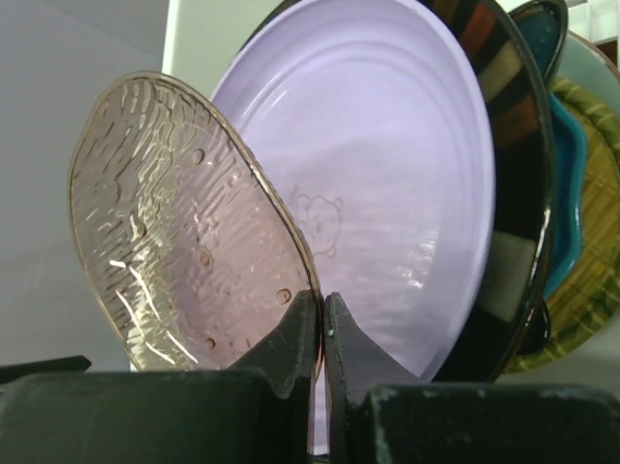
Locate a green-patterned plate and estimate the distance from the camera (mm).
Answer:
[609, 230], 202 mm

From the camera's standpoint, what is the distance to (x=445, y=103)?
0.153m

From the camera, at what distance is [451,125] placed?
15.0 centimetres

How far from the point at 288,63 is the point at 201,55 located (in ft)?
0.327

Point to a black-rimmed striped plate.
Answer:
[511,177]

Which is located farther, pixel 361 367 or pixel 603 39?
pixel 603 39

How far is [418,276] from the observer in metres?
0.157

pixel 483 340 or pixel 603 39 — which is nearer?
pixel 483 340

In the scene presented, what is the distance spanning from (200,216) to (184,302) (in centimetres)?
4.4

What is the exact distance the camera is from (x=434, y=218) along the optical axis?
0.155 m

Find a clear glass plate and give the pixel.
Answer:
(185, 230)

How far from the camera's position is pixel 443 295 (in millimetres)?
144

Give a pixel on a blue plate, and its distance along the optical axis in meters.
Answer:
[569,210], 0.184 meters

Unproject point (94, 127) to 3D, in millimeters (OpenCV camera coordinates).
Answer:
(-92, -44, 186)

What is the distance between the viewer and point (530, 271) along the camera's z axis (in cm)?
12.4

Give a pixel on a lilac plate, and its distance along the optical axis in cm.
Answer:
(403,165), 17.0 cm

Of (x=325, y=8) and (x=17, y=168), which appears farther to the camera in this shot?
(x=17, y=168)

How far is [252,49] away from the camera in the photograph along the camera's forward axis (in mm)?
228

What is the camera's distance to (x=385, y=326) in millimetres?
165

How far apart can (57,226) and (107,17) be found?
28.5 centimetres

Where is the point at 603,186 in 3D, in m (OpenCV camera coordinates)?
(0.145, -0.023, 0.205)

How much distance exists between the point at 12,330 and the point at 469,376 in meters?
0.579
